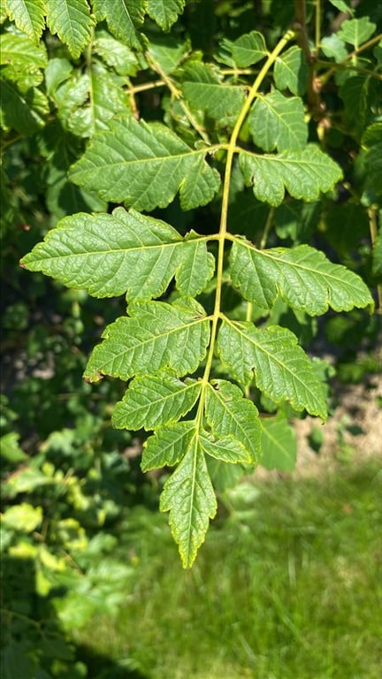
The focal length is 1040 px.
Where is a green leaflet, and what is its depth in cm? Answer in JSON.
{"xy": [122, 255], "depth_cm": 43.5}
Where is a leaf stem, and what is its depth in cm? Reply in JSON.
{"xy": [225, 202], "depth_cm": 46.2}
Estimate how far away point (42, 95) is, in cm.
49.2
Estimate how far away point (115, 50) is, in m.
0.505
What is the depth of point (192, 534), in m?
0.405
